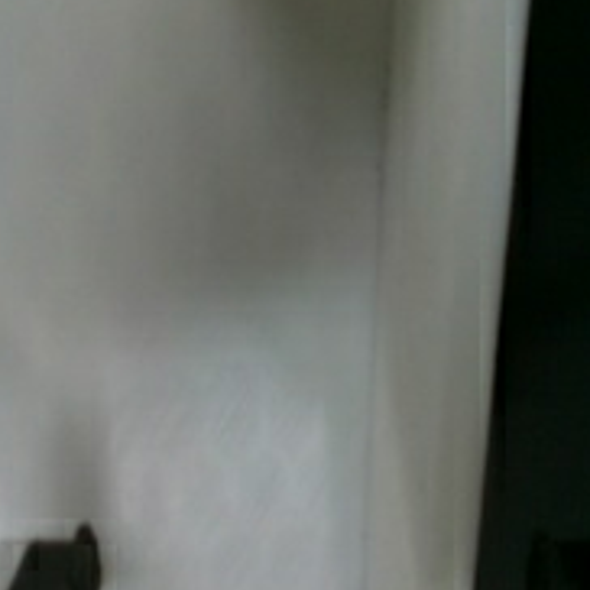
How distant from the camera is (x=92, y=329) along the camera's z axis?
0.081m

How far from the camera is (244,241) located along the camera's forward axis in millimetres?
83

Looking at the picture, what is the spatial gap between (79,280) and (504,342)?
7.5 centimetres

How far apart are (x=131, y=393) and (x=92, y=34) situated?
32mm

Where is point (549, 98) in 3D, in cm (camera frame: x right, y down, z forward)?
(4.3, -1.9, 9.0)

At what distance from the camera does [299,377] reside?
0.289 feet

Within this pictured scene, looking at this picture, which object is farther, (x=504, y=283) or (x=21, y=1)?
(x=504, y=283)

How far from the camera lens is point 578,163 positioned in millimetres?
93

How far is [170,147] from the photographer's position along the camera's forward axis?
78 millimetres

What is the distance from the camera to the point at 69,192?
77 mm

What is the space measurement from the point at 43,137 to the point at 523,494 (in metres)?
0.094

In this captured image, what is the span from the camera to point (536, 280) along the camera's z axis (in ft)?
0.314

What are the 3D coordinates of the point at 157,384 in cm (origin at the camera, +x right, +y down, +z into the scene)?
(-2.3, 0.8, 8.4)

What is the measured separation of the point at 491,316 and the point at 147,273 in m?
0.061

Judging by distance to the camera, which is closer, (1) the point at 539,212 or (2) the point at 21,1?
(2) the point at 21,1

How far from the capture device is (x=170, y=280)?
0.082 meters

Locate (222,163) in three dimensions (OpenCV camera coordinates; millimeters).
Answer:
(-11, -12, 80)

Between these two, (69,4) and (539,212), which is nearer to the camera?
(69,4)

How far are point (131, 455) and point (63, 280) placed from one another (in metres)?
0.020

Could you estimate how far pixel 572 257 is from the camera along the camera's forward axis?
0.096 metres
